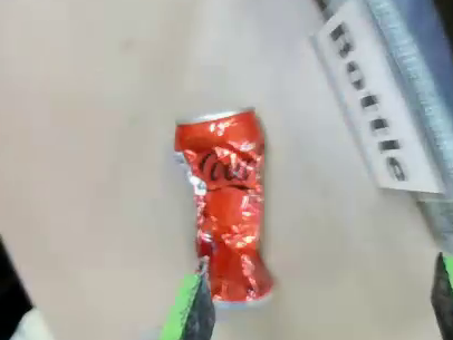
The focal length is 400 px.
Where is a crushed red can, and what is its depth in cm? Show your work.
Location: (218, 146)
Opposite edges: (214, 115), (245, 302)
Size in the image = √((245 - 214)² + (302 - 115)²) = 190 px
Real size ≈ 12.3 cm
Distance = focal length × real size / size in the image = 400 × 12.3 / 190 = 25.9 cm
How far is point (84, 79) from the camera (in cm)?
28.7
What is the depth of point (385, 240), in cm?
27.2
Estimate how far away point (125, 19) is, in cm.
27.9
